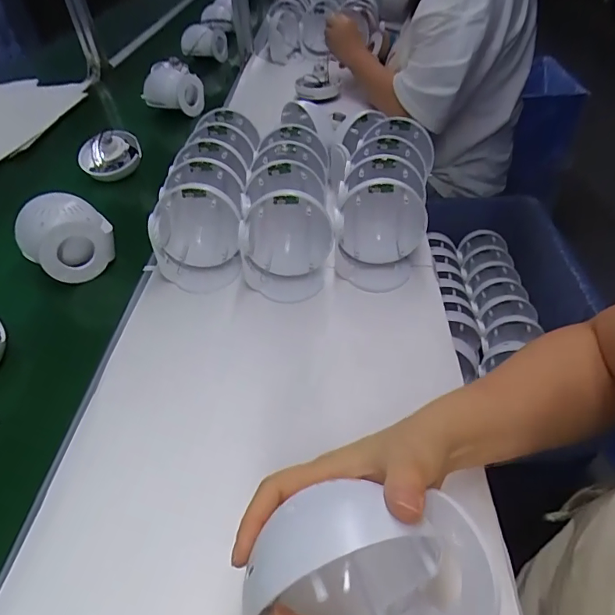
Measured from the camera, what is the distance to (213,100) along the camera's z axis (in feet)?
4.273

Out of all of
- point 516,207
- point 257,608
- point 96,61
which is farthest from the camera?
point 96,61

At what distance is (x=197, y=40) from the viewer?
46.18 inches

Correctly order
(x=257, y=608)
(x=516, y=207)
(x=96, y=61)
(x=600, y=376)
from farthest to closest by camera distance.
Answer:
(x=96, y=61)
(x=516, y=207)
(x=600, y=376)
(x=257, y=608)

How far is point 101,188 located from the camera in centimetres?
81.4

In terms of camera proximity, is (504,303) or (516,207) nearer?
(504,303)

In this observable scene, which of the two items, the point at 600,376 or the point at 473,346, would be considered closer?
the point at 600,376

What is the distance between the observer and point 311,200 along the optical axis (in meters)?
0.513

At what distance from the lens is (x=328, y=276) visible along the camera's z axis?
583 mm

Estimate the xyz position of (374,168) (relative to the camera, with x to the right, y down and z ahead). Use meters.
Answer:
(0.085, -0.177, 0.571)

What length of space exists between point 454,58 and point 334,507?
74.0 centimetres

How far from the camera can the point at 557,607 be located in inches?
13.24

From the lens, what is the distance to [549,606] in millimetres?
353

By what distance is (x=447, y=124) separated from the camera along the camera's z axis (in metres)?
0.835

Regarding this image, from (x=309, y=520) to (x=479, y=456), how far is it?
0.173 metres

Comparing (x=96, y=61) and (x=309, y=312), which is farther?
(x=96, y=61)

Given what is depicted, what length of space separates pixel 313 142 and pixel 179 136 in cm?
53.9

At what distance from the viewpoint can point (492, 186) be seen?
102.0 centimetres

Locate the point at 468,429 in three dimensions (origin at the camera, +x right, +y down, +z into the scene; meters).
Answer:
(0.117, 0.088, 0.328)

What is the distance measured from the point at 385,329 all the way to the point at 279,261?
163mm

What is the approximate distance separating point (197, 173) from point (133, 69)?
34.23 inches

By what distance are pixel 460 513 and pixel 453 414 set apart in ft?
0.252

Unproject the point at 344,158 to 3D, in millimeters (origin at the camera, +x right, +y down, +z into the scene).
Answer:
(56, -227, 682)
